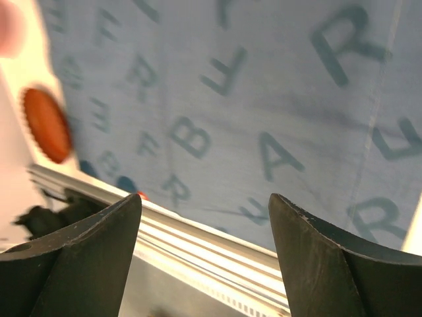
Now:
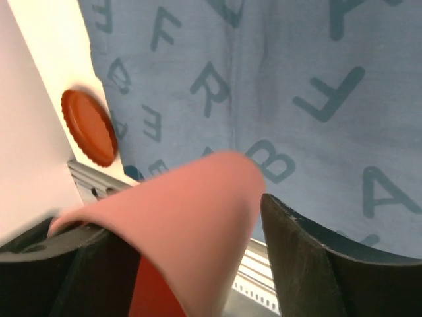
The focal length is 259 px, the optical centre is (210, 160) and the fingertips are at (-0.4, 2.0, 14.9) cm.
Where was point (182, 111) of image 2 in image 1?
[122, 100]
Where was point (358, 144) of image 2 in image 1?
[251, 113]
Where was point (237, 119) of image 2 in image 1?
[163, 102]
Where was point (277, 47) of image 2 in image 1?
[185, 37]
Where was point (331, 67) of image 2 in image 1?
[223, 49]
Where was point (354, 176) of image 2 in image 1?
[253, 143]
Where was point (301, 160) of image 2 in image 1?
[213, 133]
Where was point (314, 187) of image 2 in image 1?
[226, 158]
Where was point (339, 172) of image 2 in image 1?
[242, 140]
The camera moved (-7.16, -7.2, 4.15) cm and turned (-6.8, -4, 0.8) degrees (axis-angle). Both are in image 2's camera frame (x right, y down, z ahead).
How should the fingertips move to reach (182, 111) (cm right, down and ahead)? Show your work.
In image 1: (122, 100)
Lens distortion: small
Without the rotation = (122, 100) rotated by (6.8, 4, -0.8) degrees = (138, 69)
Disparity in x = 138 - 182 = -44 px
Pixels from centre = 138 - 210 = -72 px
Depth = (focal length * move right - pixels from centre * move ahead) / disparity = (259 * (-7.16) - (-72) * 4.15) / (-44) = (-1854.44 - (-298.8)) / (-44) = -1555.64 / (-44) = 35.4 cm
Right of the camera = (x - centre x) * depth / focal length = (182 - 210) * 35.4 / 259 = -3.8 cm
Down from the camera = (y - centre y) * depth / focal length = (111 - 160) * 35.4 / 259 = -6.7 cm
Offset = (right, down, depth) - fingertips = (-3.8, -6.7, 35.4) - (-0.4, 2.0, 14.9) = (-3.4, -8.7, 20.5) cm
If I closed now, would that point be between the fingertips? no
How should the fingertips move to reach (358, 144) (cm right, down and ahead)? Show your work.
In image 1: (251, 113)
Lens distortion: small
Without the rotation = (251, 113) rotated by (6.8, 4, -0.8) degrees = (270, 79)
Disparity in x = 270 - 358 = -88 px
Pixels from centre = 270 - 210 = 60 px
Depth = (focal length * move right - pixels from centre * move ahead) / disparity = (259 * (-7.16) - 60 * 4.15) / (-88) = (-1854.44 - 249) / (-88) = -2103.44 / (-88) = 23.9 cm
Right of the camera = (x - centre x) * depth / focal length = (358 - 210) * 23.9 / 259 = 13.7 cm
Down from the camera = (y - centre y) * depth / focal length = (144 - 160) * 23.9 / 259 = -1.5 cm
Offset = (right, down, depth) - fingertips = (13.7, -1.5, 23.9) - (-0.4, 2.0, 14.9) = (14.1, -3.5, 9.0) cm
If I closed now, would that point be between the fingertips? no
